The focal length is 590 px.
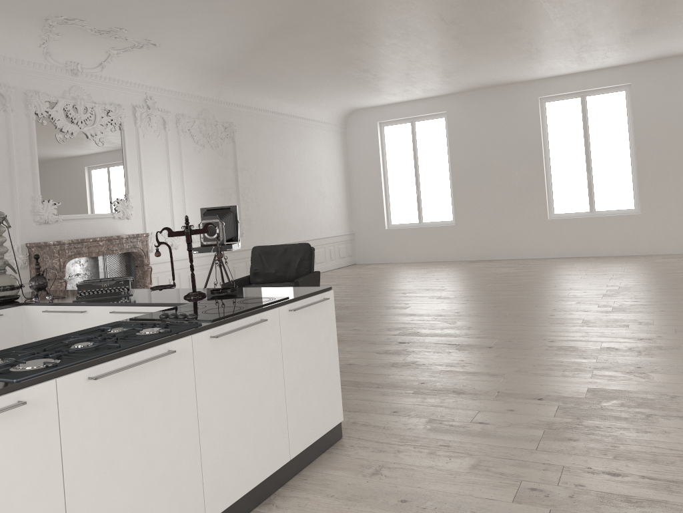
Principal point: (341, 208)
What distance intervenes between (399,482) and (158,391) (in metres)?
1.31

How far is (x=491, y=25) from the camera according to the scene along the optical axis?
27.7ft

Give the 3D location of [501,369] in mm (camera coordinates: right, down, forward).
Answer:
(1253, 1247, 4606)

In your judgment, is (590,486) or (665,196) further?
(665,196)

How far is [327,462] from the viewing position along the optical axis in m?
3.13

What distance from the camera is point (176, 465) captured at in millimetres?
2268

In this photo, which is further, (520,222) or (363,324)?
(520,222)

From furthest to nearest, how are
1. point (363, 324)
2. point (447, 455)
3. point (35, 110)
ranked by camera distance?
point (35, 110)
point (363, 324)
point (447, 455)

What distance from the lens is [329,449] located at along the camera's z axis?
3.29m

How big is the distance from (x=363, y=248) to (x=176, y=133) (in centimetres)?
649

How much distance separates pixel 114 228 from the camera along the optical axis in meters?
8.25

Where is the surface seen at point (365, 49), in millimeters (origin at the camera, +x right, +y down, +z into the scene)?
(381, -2490, 9217)

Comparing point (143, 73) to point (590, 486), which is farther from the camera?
point (143, 73)

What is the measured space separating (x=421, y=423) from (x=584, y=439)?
92 cm

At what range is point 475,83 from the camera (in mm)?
12546

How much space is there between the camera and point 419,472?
2.93m

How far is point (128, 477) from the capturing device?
6.77 ft

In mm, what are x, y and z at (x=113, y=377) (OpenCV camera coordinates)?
(-789, 579, 2037)

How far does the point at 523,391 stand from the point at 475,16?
18.2 ft

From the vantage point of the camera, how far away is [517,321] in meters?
6.34

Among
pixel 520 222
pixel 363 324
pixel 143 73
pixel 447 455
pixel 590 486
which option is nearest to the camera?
pixel 590 486

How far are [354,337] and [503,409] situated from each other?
2.61m

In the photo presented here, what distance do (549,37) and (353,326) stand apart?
5.73 metres
